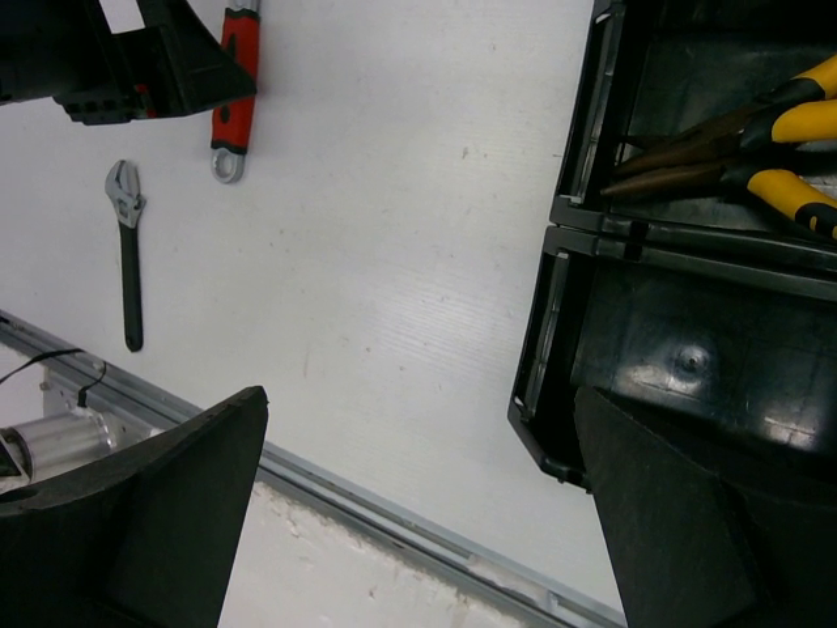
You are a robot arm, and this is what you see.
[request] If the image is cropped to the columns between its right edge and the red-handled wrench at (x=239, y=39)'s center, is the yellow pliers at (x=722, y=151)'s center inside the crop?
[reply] Yes.
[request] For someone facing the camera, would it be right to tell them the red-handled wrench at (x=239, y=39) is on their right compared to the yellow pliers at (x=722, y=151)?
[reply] Yes.
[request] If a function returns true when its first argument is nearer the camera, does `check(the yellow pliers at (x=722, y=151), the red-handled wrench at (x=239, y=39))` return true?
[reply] Yes.
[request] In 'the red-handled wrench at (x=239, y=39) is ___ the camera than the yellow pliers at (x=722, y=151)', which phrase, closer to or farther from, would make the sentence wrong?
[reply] Closer to.
